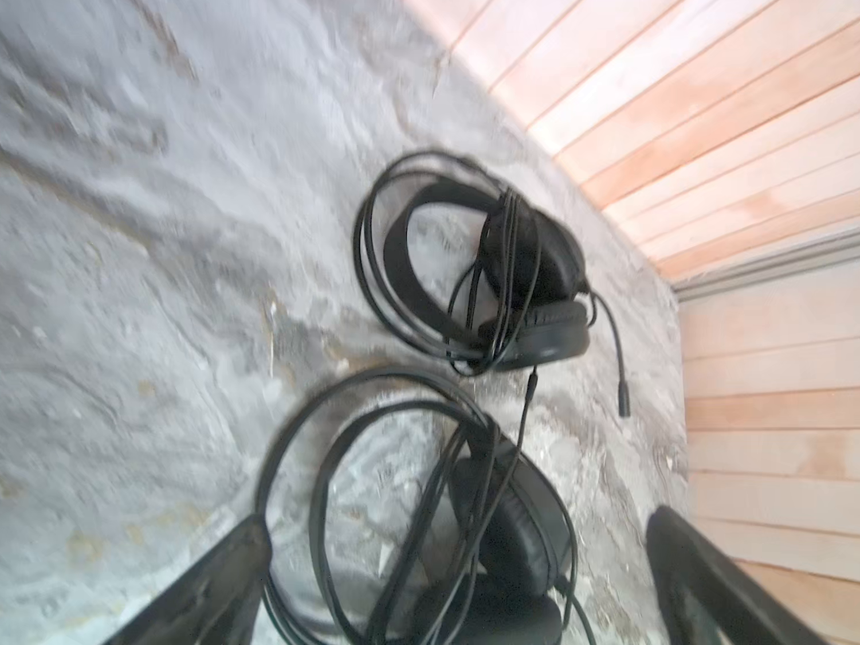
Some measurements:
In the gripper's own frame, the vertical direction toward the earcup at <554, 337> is down.
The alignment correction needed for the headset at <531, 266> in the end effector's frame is 6.7 centimetres to the right and 2.8 centimetres down.
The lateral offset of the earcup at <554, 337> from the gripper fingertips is 8.4 centimetres to the right.
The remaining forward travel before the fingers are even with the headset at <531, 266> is 24.9 centimetres.
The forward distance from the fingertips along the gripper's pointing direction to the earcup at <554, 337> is 21.3 centimetres.
